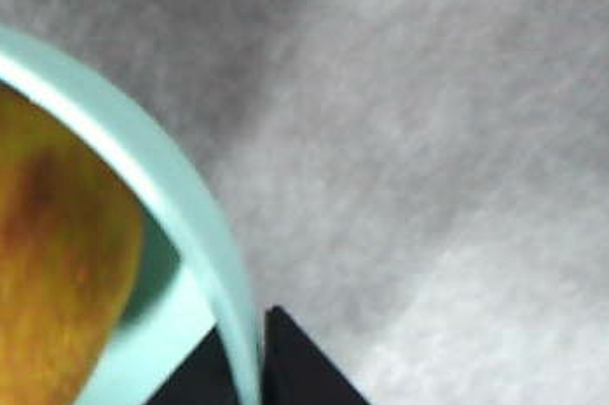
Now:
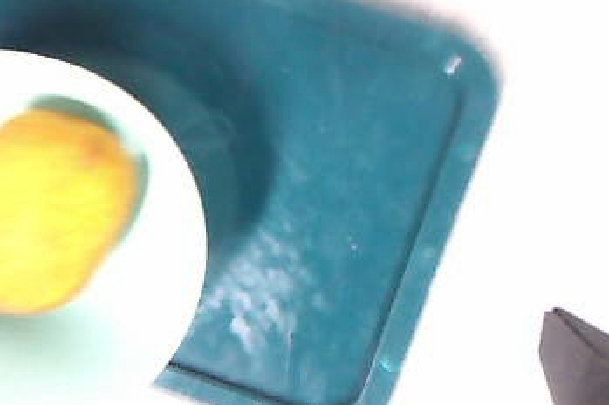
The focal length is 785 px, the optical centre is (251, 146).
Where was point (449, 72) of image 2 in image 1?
out of view
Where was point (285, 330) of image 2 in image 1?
out of view
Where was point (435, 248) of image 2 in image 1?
out of view
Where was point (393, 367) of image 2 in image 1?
out of view
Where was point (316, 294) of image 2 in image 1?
out of view
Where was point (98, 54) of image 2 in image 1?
out of view
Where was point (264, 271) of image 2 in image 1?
out of view
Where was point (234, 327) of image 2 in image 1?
out of view
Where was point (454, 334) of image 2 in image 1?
out of view
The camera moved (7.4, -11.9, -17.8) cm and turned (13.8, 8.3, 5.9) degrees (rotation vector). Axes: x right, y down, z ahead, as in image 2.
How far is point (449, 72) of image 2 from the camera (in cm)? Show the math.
Match in image 1: out of view, so can't triangulate
Depth ≈ 29.0 cm
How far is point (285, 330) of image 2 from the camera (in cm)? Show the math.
Match in image 1: out of view, so can't triangulate
Depth ≈ 30.3 cm
